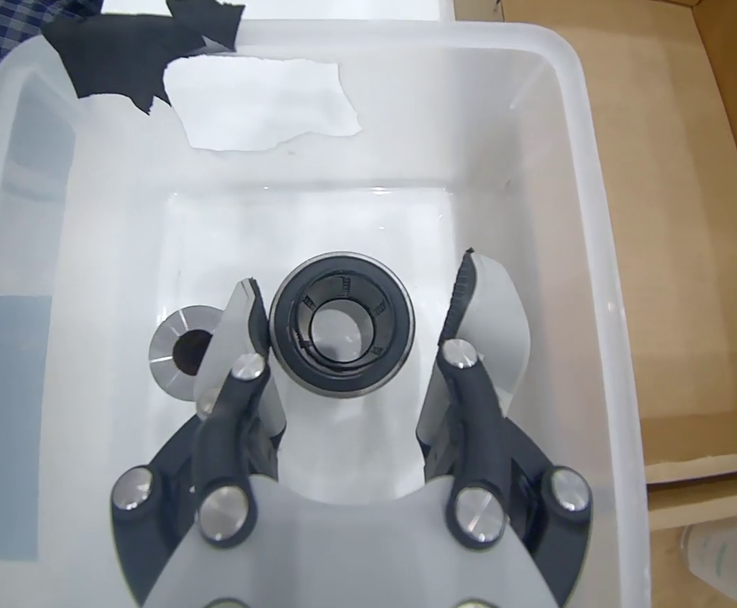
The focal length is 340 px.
Quick one: the surface at (609, 79) nearer the lens than the surface at (579, 289)?
(A) Yes
(B) No
-> B
how far away is the surface at (338, 72) from the camera in this shot
(A) 6.5 centimetres
(B) 11.7 centimetres
-> B
Distance of the surface at (587, 157) from the lens?
(A) 10.3 centimetres
(B) 19.8 centimetres
-> A
how far away is the surface at (725, 136) from the camera in this shot
(A) 21.4 centimetres
(B) 40.9 centimetres
-> A
